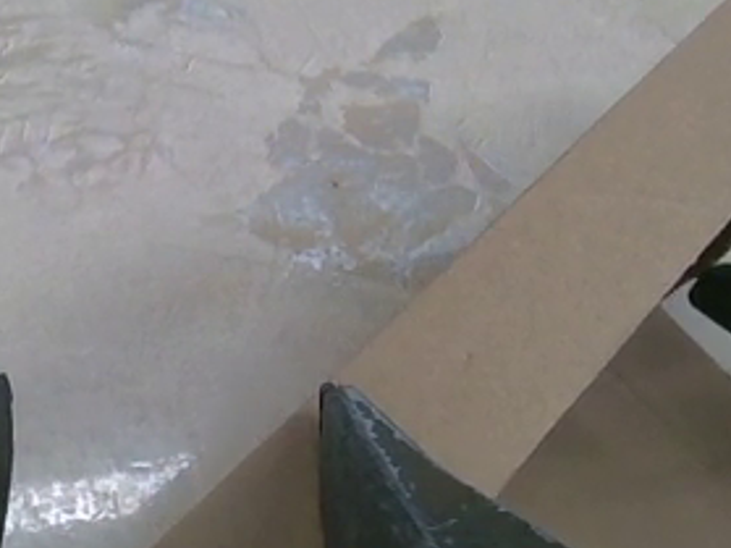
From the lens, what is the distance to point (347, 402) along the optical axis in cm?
13.5

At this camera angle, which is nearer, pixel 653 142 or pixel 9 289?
pixel 653 142

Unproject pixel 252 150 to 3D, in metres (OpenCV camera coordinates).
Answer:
(-0.036, -0.039, 0.321)

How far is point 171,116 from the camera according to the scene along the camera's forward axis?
0.313 m

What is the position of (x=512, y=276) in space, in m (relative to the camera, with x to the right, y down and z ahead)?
(0.025, 0.000, 0.181)

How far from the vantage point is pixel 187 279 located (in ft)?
0.969

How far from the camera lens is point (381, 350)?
16.7 cm

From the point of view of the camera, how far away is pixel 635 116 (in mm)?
202

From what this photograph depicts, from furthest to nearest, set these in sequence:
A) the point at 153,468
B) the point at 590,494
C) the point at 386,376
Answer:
1. the point at 590,494
2. the point at 153,468
3. the point at 386,376

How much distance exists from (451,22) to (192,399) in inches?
6.89

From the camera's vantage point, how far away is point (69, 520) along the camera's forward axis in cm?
25.7

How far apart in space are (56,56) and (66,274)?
0.073 m

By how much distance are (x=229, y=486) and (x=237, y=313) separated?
14.2 cm

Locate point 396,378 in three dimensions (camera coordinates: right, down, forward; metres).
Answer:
(0.005, 0.016, 0.165)

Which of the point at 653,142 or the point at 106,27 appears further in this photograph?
the point at 106,27

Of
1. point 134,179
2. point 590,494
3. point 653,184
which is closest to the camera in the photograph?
point 653,184

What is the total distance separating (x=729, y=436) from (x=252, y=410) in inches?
6.28

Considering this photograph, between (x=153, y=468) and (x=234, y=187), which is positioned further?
(x=234, y=187)

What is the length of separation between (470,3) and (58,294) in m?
0.193

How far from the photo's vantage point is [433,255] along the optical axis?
0.333 m

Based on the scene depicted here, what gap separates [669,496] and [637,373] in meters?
0.039

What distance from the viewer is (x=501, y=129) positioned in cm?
36.4

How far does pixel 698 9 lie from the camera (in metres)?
0.429
